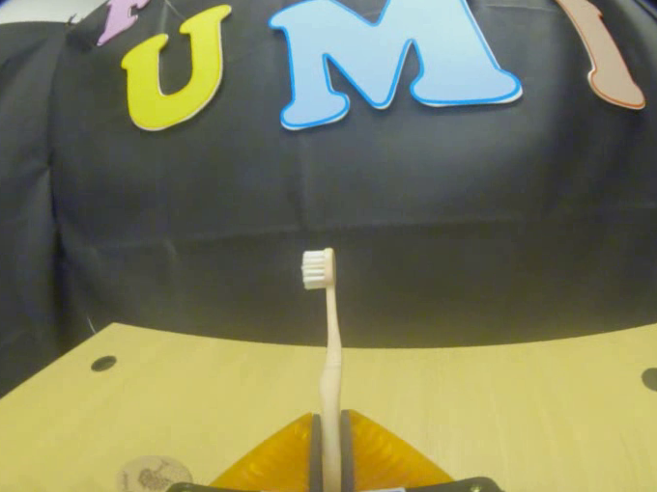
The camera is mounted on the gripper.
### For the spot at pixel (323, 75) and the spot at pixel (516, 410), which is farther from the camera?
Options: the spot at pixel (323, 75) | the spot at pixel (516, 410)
the spot at pixel (323, 75)

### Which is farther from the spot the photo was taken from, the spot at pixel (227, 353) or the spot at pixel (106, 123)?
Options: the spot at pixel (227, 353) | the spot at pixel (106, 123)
the spot at pixel (106, 123)

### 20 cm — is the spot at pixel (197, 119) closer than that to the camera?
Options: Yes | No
No

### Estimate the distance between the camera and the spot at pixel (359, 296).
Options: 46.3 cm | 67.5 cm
46.3 cm

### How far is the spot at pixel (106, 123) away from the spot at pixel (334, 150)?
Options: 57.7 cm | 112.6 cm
57.7 cm

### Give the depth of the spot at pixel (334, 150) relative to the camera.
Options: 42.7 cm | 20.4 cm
42.7 cm

